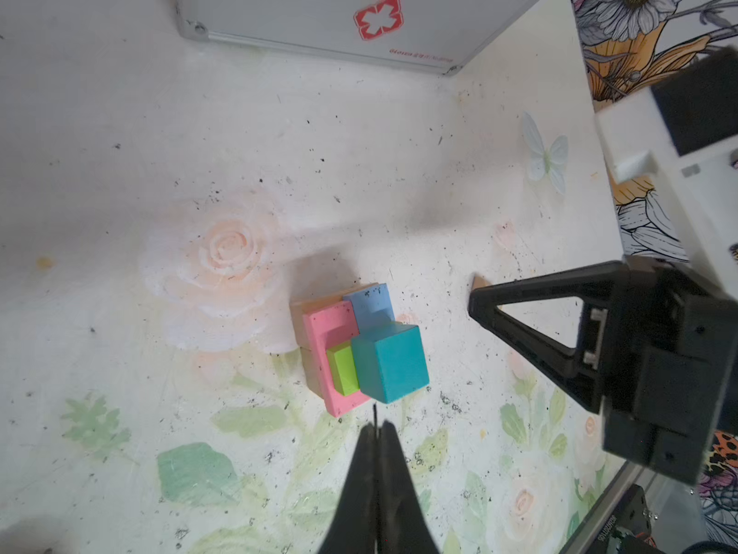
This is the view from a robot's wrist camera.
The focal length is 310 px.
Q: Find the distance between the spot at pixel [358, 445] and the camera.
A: 9 cm.
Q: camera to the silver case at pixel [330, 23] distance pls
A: 22 cm.
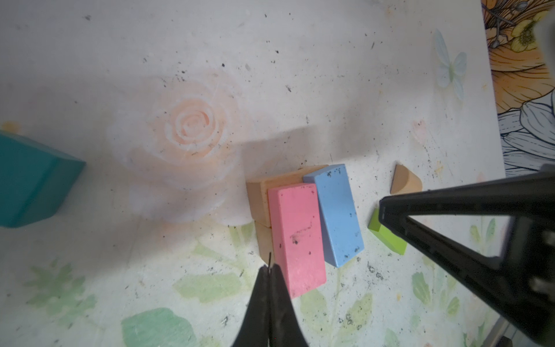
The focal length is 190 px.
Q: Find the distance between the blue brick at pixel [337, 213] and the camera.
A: 13 cm.
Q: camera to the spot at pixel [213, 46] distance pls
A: 15 cm.
